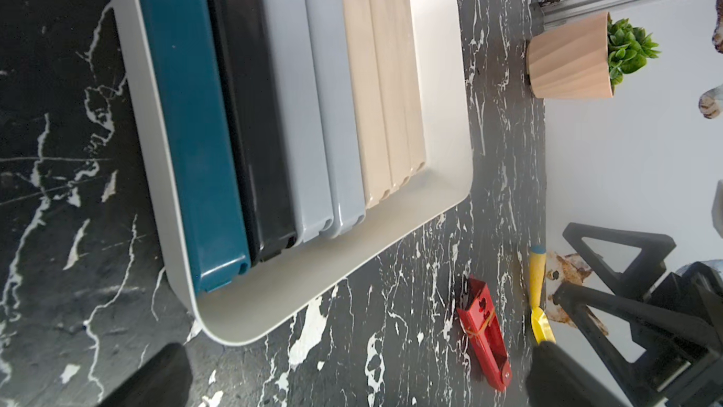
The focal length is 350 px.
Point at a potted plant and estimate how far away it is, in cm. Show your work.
Pixel: (580, 59)
Edges: (579, 20), (604, 97)
Apparent size = √((604 - 579)² + (97 - 20)²) = 81 px
Real size ≈ 12.1 cm
Depth = focal length × real size / apparent size = 350 × 12.1 / 81 = 52.3 cm
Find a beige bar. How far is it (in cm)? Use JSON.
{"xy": [370, 126], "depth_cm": 22.0}
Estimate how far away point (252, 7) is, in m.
0.153
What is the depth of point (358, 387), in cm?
26.0
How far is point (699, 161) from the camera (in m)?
0.596
